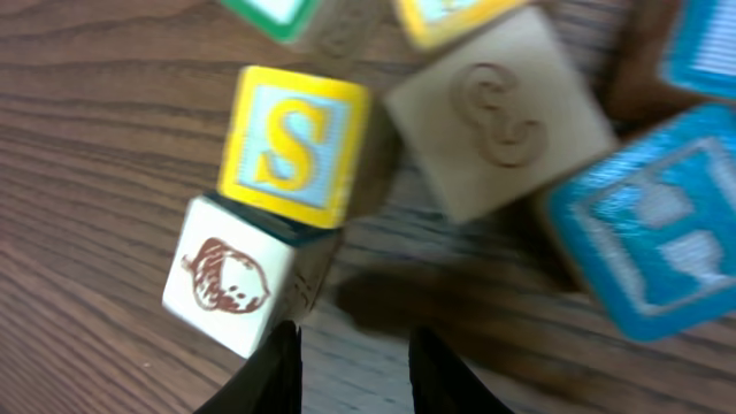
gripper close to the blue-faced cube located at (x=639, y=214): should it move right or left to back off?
left

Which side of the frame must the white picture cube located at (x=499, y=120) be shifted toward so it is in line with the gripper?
left

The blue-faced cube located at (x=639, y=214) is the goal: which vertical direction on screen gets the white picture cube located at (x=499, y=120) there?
down

